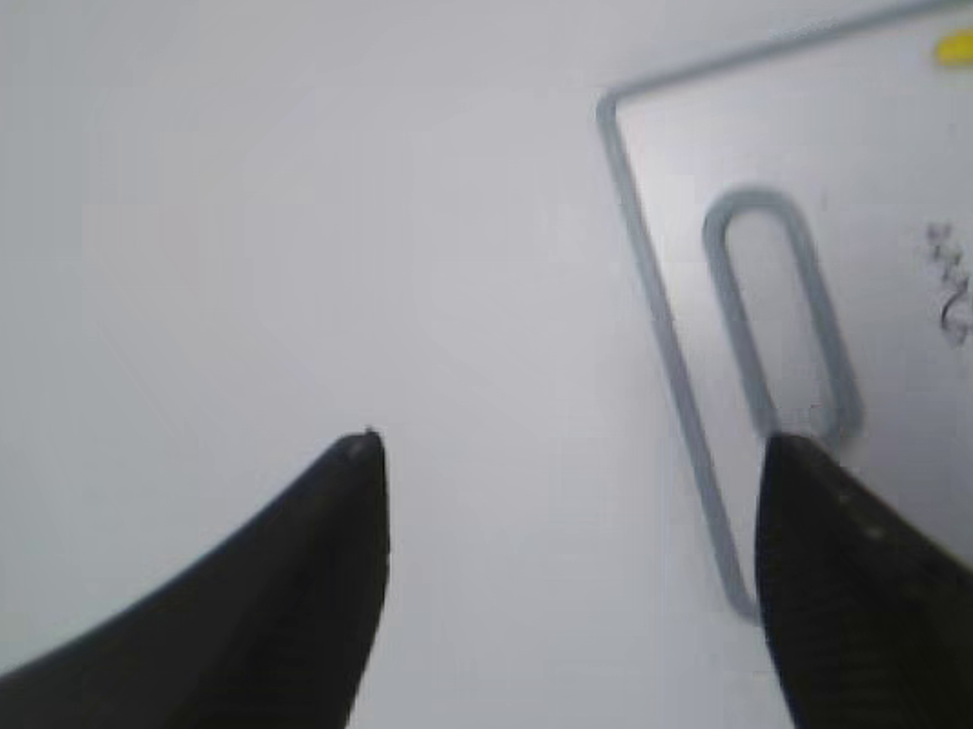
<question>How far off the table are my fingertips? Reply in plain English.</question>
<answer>I'd estimate 24.5 centimetres.</answer>
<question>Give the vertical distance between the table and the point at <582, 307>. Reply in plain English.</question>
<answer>It's 0.0 centimetres up.</answer>
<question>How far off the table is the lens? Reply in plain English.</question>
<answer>The camera is at 36.6 centimetres.</answer>
